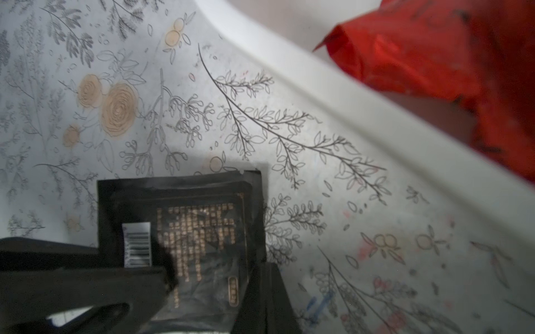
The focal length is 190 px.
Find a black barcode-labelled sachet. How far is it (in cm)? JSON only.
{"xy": [136, 231], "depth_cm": 9.9}
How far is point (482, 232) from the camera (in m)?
0.075
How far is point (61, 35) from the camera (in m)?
0.176
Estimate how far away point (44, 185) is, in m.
0.164
